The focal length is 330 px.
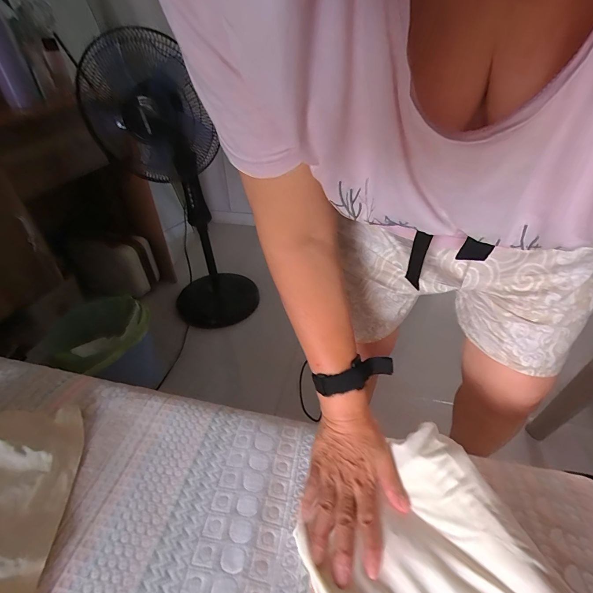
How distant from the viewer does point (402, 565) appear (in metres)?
0.310

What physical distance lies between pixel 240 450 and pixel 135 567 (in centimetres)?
14.3

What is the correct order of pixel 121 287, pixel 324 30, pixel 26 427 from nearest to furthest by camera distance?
pixel 324 30 < pixel 26 427 < pixel 121 287

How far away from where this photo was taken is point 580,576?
306 millimetres

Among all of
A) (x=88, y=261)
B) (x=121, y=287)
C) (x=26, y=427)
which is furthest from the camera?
(x=121, y=287)

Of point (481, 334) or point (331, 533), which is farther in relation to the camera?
point (481, 334)

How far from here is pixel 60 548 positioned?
0.328 meters

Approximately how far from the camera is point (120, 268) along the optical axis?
4.389 feet

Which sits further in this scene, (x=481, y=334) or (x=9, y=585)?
(x=481, y=334)

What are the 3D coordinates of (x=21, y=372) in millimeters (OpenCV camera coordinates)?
(-421, 117, 507)

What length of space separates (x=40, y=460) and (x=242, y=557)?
0.831 ft

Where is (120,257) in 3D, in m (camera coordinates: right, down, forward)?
(-0.703, -0.157, 1.316)

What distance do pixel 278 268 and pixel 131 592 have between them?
12.87 inches

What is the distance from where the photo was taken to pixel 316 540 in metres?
0.323

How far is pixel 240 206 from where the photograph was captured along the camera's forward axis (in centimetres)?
176.8

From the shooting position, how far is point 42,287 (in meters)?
1.030

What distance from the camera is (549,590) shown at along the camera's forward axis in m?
0.262

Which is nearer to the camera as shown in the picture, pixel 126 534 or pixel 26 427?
pixel 126 534

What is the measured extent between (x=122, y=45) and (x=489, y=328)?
95.1cm

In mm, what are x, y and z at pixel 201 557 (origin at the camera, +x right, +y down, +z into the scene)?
(-93, 256, 324)

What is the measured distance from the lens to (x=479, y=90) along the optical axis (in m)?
0.227

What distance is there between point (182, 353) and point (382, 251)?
89.4cm

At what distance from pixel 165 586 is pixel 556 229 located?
44.6cm
